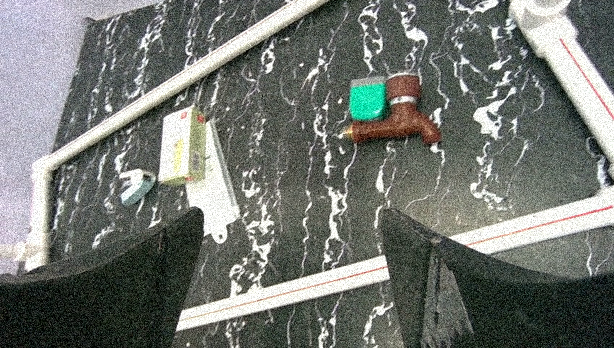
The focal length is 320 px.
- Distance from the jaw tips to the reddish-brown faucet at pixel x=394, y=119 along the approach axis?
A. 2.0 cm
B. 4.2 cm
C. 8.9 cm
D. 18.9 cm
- D
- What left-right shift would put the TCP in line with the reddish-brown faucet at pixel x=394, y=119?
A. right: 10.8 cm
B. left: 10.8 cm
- A
